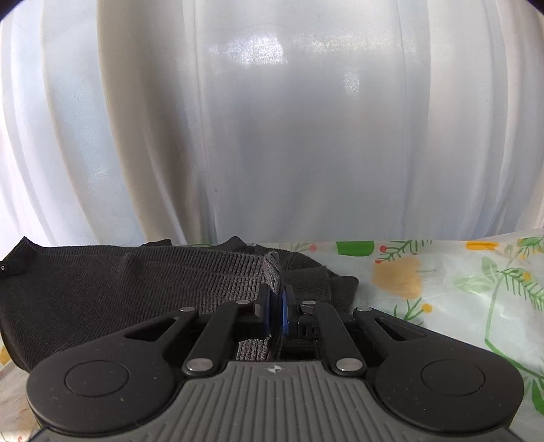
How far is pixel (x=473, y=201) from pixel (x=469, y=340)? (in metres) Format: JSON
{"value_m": 0.288}
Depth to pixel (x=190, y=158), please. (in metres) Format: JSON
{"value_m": 0.379}
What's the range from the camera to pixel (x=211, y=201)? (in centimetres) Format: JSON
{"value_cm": 41.7}
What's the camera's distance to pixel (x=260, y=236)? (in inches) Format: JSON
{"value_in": 17.6}
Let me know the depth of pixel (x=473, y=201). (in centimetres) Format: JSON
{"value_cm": 36.1}
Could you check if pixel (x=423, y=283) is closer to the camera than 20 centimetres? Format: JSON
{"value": false}
